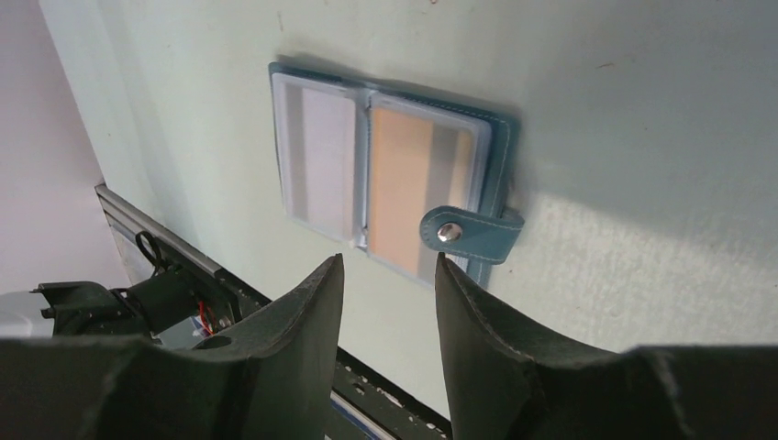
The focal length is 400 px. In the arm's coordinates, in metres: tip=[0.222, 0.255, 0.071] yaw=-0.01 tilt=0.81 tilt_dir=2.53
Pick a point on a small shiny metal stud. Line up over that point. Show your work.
Small shiny metal stud: at (450, 233)
Spot straight below the gripper: (423, 242)
Offset right in the image ~ 0.008 m
Offset up in the image ~ 0.005 m
Image right, in the arm's axes = (cos(yaw), sin(yaw)) = (cos(-0.01), sin(-0.01)) = (1.000, -0.010)
Image up, in the arm's axes = (-sin(yaw), cos(yaw)) = (0.010, 1.000)
Move = offset right * image right + offset up * image up = 0.008 * (1.000, -0.010) + 0.005 * (0.010, 1.000) = (0.008, 0.005) m
New position = tip + move = (0.222, 0.255) + (0.008, 0.005) = (0.230, 0.260) m
Distance to move = sqrt(0.008**2 + 0.005**2) = 0.009 m
Lined up before the move (within 0.02 m)? 0.009 < 0.02, so yes
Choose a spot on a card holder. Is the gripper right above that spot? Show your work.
Card holder: at (395, 158)
Spot straight below the gripper: (423, 242)
Offset right in the image ~ -0.037 m
Offset up in the image ~ 0.023 m
Image right, in the arm's axes = (cos(yaw), sin(yaw)) = (cos(-0.01), sin(-0.01)) = (1.000, -0.010)
Image up, in the arm's axes = (-sin(yaw), cos(yaw)) = (0.010, 1.000)
Move = offset right * image right + offset up * image up = -0.037 * (1.000, -0.010) + 0.023 * (0.010, 1.000) = (-0.037, 0.023) m
New position = tip + move = (0.222, 0.255) + (-0.037, 0.023) = (0.185, 0.278) m
Distance to move = sqrt((-0.037)**2 + 0.023**2) = 0.044 m
Lined up (within 0.02 m)? 0.044 >= 0.02, so no
